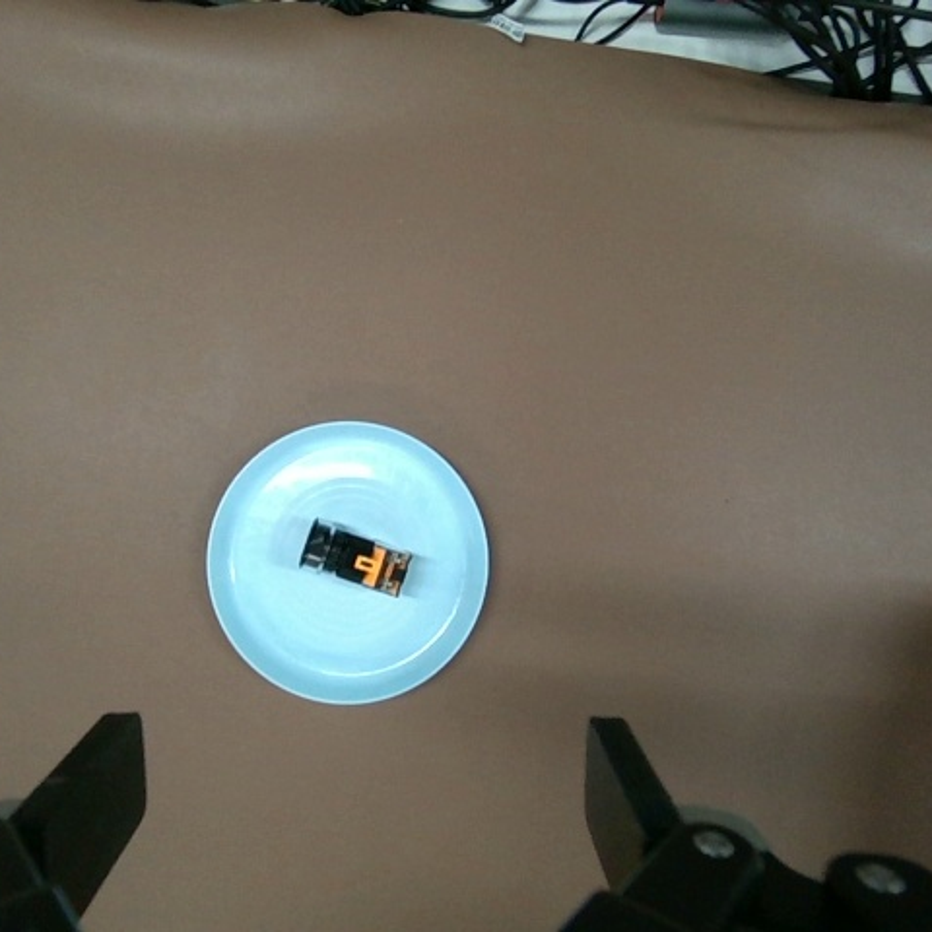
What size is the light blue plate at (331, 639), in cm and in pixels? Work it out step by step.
True size ≈ 18.5 cm
Edge pixels: (348, 422), (348, 703)
Size in pixels = 703 - 422 = 281 px
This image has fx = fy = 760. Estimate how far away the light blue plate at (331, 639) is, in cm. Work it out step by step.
Distance = focal length · true size / size in pixels = 760 · 18.5 / 281 = 50.0 cm
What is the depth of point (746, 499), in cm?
51.0
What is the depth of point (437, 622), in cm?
50.2
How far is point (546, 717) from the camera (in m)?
0.506
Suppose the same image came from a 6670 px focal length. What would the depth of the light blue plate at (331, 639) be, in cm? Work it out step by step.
Distance = focal length · true size / size in pixels = 6670 · 18.5 / 281 = 439.1 cm
